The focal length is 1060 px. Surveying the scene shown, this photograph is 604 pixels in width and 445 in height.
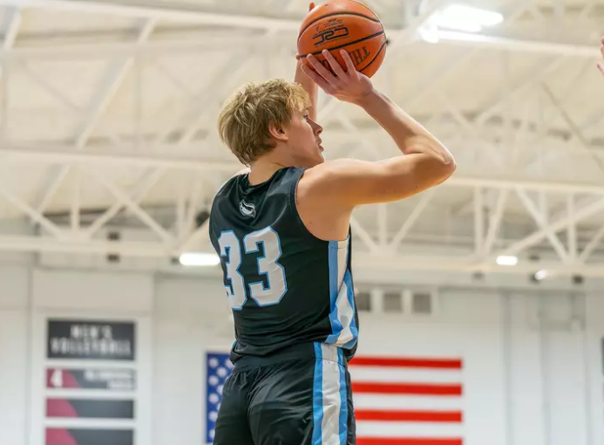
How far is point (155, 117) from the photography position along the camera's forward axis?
13055mm

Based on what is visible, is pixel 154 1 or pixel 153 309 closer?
pixel 154 1

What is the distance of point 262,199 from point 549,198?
14.9 metres

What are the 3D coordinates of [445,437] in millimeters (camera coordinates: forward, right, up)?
(18438, 2508, -3746)

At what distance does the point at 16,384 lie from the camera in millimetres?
16562

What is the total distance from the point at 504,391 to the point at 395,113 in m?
16.3

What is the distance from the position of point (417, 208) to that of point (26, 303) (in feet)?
21.6

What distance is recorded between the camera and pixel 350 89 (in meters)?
3.23

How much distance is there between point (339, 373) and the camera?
10.4ft

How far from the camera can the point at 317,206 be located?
10.3 feet

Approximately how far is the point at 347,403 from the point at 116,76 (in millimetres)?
8348

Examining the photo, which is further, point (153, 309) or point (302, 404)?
point (153, 309)

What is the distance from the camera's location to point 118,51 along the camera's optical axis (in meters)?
10.0

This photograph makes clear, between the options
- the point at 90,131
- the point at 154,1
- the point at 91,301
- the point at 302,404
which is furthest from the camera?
the point at 91,301

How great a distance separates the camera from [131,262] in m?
17.5

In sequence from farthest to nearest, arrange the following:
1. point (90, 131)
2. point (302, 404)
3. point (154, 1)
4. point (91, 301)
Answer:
point (91, 301) → point (90, 131) → point (154, 1) → point (302, 404)

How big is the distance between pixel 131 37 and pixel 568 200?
6.81 meters

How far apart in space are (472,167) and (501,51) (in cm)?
168

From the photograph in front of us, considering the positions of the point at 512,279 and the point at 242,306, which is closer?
the point at 242,306

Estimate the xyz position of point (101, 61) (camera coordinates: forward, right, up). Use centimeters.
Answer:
(1080, -205, 164)

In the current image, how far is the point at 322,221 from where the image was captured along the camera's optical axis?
3160mm

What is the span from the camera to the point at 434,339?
61.6ft

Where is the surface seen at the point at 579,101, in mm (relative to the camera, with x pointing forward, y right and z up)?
(14023, 3676, 1601)
